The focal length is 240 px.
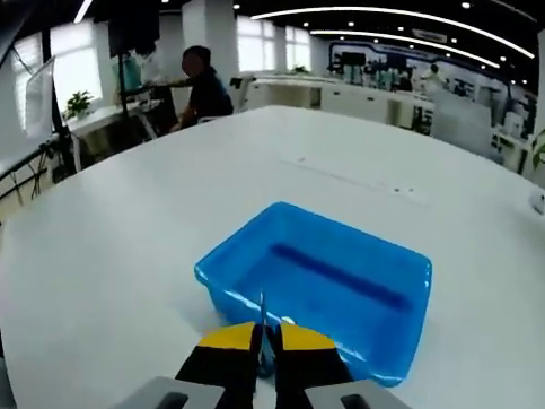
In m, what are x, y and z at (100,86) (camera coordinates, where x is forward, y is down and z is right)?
(2.950, -2.055, -2.932)

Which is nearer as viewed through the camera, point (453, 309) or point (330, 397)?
point (330, 397)

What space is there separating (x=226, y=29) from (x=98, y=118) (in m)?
2.677

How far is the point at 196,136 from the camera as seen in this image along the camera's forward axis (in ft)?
2.185

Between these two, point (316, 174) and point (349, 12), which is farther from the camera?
point (349, 12)

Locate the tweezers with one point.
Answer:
(262, 314)

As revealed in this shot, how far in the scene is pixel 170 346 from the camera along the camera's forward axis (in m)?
0.162

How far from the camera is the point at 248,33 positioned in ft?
14.198

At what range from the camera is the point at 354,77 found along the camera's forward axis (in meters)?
4.270

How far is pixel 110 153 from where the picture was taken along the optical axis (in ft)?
7.016

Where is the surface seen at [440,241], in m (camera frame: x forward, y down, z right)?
(0.270, 0.050, 0.234)

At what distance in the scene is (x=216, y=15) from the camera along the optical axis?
2.754m

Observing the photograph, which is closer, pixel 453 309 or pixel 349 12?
pixel 453 309

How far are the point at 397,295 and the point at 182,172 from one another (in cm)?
42.1

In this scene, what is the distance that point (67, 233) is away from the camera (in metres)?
0.279

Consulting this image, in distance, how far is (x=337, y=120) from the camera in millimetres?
839

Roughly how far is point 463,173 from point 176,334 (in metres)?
0.681
